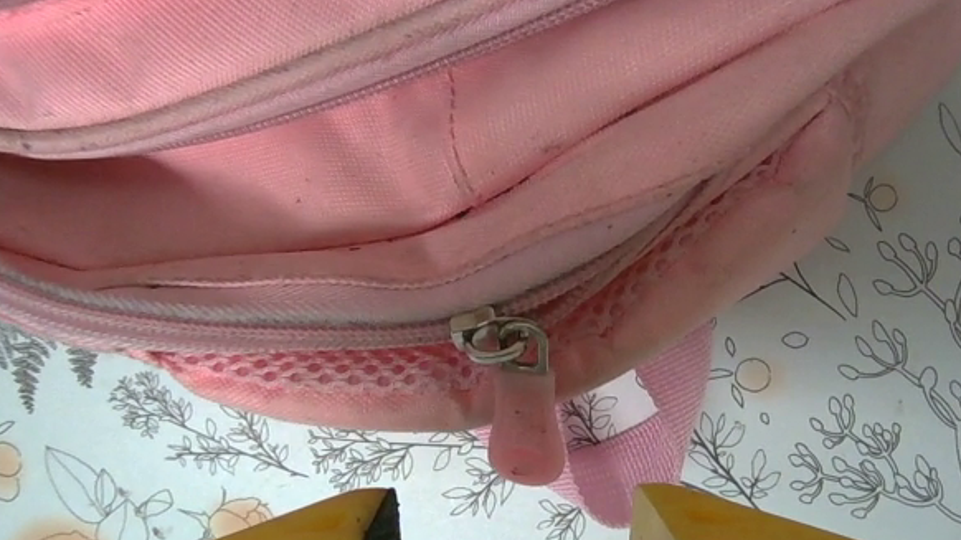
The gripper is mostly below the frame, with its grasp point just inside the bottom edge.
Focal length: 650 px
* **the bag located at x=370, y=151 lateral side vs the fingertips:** left
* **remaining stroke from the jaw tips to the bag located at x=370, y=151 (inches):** 1
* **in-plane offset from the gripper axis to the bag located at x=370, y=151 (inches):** 1 left / 2 up
